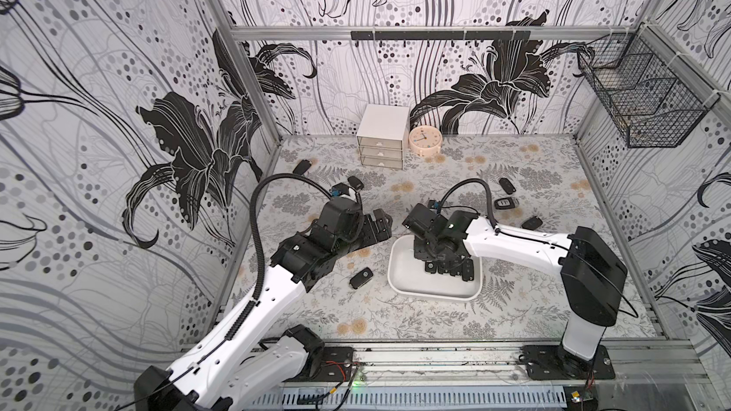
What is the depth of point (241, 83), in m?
1.036
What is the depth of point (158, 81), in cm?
68.9
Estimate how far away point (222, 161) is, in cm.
93.3
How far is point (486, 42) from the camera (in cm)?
99.1
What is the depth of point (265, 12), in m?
0.900
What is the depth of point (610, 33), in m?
0.929
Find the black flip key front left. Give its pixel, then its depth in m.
(360, 279), 0.882 m
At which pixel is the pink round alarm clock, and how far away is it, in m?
(425, 141), 1.187 m
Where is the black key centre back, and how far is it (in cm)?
(354, 181), 109.3 cm
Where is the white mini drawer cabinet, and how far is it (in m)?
(382, 135), 1.041 m
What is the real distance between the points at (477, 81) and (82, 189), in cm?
101.2
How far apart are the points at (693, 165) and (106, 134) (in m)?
1.253
